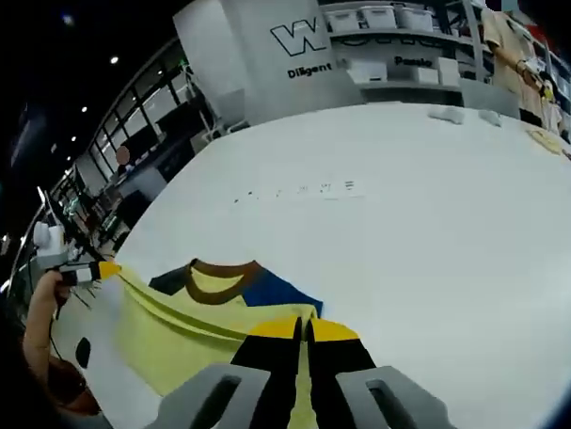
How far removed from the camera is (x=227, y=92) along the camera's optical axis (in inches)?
77.90

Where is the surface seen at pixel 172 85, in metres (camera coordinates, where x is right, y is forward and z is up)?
(-2.065, 2.578, 2.338)

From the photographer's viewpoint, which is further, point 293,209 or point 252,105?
point 252,105

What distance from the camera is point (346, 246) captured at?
24.3cm

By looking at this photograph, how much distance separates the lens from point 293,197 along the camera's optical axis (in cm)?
35.6

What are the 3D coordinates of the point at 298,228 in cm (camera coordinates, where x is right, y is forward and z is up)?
(2.0, 29.4, -2.0)

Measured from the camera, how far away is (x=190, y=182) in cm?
61.5

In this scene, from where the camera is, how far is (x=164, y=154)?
178.7 cm

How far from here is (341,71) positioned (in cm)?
181.3

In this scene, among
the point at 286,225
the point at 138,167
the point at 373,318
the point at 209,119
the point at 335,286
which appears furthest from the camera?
the point at 209,119

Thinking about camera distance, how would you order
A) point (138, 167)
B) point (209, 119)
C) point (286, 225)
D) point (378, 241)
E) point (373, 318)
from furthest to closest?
1. point (209, 119)
2. point (138, 167)
3. point (286, 225)
4. point (378, 241)
5. point (373, 318)

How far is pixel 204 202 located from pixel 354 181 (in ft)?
1.140

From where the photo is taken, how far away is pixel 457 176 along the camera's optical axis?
0.258 metres

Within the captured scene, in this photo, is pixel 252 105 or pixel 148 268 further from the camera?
pixel 252 105

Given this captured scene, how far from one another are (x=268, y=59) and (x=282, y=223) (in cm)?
245.7

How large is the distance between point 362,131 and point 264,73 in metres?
2.183

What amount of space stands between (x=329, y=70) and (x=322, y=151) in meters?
2.115

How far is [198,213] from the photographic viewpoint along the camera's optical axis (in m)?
0.439

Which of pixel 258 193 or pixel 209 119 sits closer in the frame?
pixel 258 193

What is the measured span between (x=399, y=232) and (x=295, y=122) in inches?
25.00

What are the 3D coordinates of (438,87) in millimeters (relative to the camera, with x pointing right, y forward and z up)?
(1387, 1146, 1242)

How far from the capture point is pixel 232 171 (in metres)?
0.544

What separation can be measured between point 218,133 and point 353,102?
164.6 cm
